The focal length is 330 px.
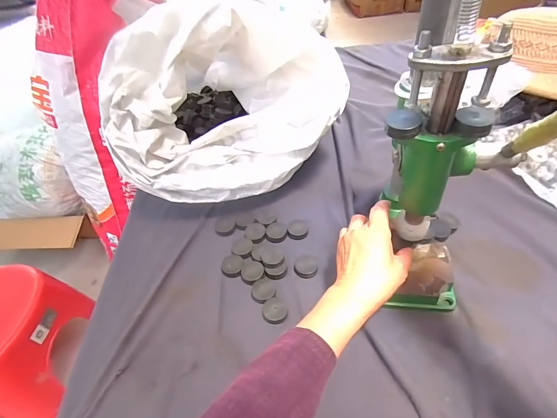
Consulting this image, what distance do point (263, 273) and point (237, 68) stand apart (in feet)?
1.262

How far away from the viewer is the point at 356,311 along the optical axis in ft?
1.112

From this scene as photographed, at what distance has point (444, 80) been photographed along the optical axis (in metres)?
0.271

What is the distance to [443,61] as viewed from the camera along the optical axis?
25.6cm

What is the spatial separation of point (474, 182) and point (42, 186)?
123.9cm

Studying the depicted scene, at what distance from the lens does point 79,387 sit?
1.304 feet

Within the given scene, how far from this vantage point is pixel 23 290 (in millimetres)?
816

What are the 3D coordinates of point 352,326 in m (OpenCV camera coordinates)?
(0.075, 0.119, 0.333)

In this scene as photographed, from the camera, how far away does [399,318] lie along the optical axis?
410mm

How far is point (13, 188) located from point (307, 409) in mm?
1196

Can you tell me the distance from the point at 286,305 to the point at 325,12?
7.889 ft

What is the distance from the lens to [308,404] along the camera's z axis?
11.44 inches

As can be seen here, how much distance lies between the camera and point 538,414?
336mm

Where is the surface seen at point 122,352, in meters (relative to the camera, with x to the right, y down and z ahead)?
(-0.199, 0.184, 0.419)

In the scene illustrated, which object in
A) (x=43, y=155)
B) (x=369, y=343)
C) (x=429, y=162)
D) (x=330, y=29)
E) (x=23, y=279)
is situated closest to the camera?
(x=429, y=162)

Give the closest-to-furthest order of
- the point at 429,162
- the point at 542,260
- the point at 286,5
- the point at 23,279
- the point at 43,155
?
the point at 429,162, the point at 542,260, the point at 23,279, the point at 43,155, the point at 286,5

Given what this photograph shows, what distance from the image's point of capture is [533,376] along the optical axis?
0.354 meters

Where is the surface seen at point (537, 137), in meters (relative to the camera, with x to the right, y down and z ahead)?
(0.214, -0.059, 0.270)

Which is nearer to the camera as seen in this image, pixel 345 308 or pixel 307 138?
pixel 345 308

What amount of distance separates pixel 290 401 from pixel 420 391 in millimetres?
165

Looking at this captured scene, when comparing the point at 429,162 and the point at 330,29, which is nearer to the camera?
the point at 429,162

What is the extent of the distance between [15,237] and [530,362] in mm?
1436
